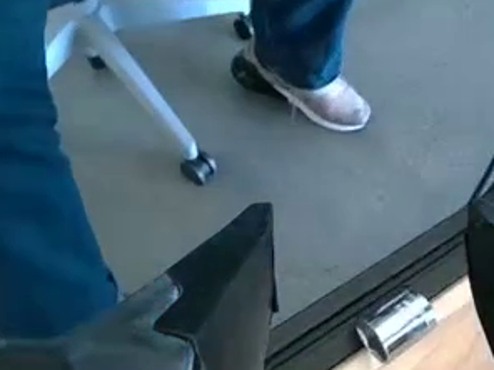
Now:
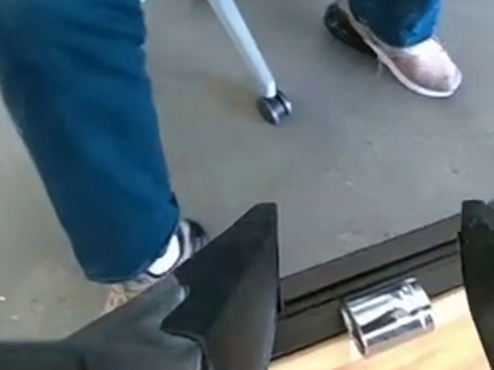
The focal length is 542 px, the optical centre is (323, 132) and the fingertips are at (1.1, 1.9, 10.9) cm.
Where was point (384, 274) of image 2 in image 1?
[382, 291]
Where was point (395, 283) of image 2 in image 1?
[394, 296]
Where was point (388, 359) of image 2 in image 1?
[401, 362]
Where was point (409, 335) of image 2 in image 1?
[419, 336]
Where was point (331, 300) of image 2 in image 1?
[342, 323]
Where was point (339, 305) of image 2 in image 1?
[353, 324]
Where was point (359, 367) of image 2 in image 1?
out of view
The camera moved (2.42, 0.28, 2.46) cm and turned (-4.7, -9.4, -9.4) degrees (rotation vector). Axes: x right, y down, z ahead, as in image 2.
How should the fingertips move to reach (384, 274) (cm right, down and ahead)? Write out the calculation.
Same point in image 1: (382, 291)
Lens distortion: small
With the camera's turn undone = (382, 291) rotated by (4.7, 9.4, 9.4) degrees = (448, 262)
Shift in x = 448 - 384 = 64 px
Pixels from centre = 448 - 323 = 125 px
Depth = (focal length * move right - pixels from centre * move ahead) / shift = (542 * 2.42 - 125 * 2.46) / 64 = (1311.64 - 307.5) / 64 = 1004.14 / 64 = 15.7 cm
Right of the camera = (x - centre x) * depth / focal length = (384 - 323) * 15.7 / 542 = 1.8 cm
Down from the camera = (y - centre y) * depth / focal length = (274 - 132) * 15.7 / 542 = 4.1 cm
Offset = (right, down, depth) - fingertips = (1.8, 4.1, 15.7) - (1.1, 1.9, 10.9) = (0.7, 2.2, 4.8) cm
Between the fingers? no
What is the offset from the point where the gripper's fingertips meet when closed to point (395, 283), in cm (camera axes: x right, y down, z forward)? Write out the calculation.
Same point in image 1: (394, 296)
Lens distortion: small
With the camera's turn undone = (394, 296) rotated by (4.7, 9.4, 9.4) degrees = (459, 270)
Shift in x = 459 - 395 = 64 px
Pixels from centre = 459 - 323 = 136 px
Depth = (focal length * move right - pixels from centre * move ahead) / shift = (542 * 2.42 - 136 * 2.46) / 64 = (1311.64 - 334.56) / 64 = 977.08 / 64 = 15.3 cm
Right of the camera = (x - centre x) * depth / focal length = (395 - 323) * 15.3 / 542 = 2.0 cm
Down from the camera = (y - centre y) * depth / focal length = (283 - 132) * 15.3 / 542 = 4.3 cm
Offset = (right, down, depth) - fingertips = (2.0, 4.3, 15.3) - (1.1, 1.9, 10.9) = (0.9, 2.4, 4.4) cm
Between the fingers? no
